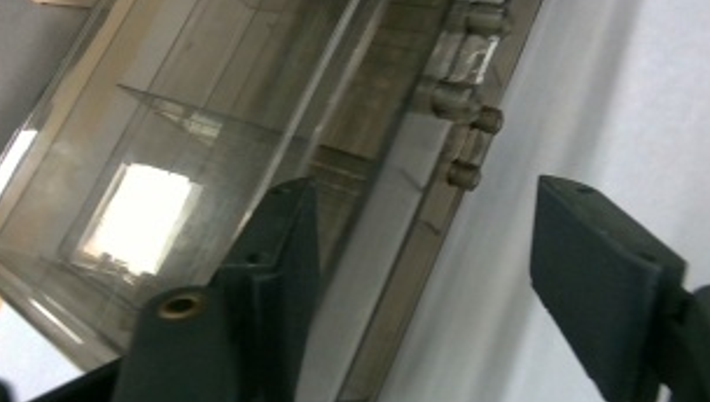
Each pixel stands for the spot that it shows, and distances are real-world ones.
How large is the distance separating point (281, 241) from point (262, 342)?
0.015 metres

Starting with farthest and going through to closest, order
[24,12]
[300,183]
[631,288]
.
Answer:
[24,12]
[300,183]
[631,288]

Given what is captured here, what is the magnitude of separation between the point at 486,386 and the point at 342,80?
0.127 metres

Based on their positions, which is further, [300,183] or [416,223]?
[416,223]

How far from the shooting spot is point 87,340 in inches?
5.55

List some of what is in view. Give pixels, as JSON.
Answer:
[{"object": "drawer chest", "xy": [276, 120]}]

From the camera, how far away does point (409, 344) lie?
20.8 centimetres

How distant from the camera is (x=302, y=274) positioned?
8.8 centimetres

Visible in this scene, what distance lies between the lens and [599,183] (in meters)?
0.194

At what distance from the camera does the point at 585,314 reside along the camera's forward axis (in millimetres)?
82

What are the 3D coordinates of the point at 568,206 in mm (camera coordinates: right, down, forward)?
(37, 1, 85)

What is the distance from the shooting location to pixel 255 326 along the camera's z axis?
0.076 metres

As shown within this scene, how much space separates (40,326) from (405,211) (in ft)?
0.379

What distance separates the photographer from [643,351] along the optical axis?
7.1cm

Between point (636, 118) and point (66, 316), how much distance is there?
21.3cm

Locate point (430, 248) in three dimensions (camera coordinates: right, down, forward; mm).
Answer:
(31, 19, 204)

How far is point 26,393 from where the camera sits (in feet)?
0.979

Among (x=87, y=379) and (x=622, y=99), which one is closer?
(x=87, y=379)
